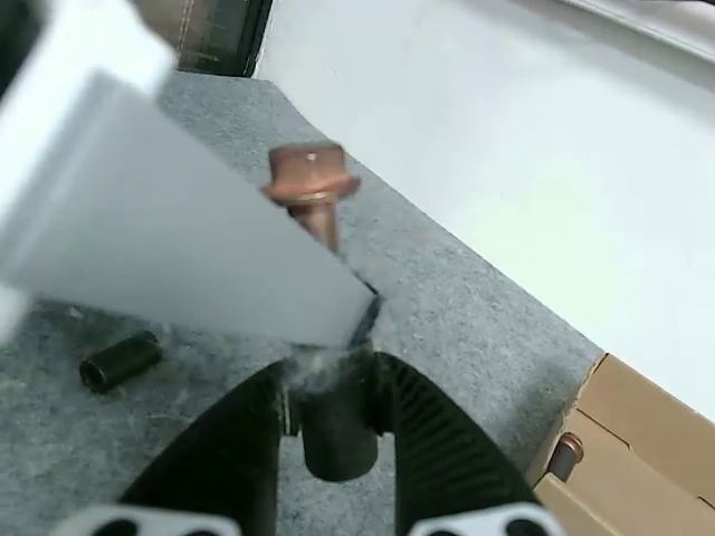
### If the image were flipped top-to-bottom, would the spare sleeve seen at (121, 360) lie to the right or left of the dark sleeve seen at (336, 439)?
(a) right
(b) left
(b) left

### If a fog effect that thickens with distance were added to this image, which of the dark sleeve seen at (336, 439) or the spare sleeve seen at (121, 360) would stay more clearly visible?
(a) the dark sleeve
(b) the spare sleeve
(a) the dark sleeve

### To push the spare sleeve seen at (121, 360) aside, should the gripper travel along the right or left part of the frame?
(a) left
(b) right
(a) left

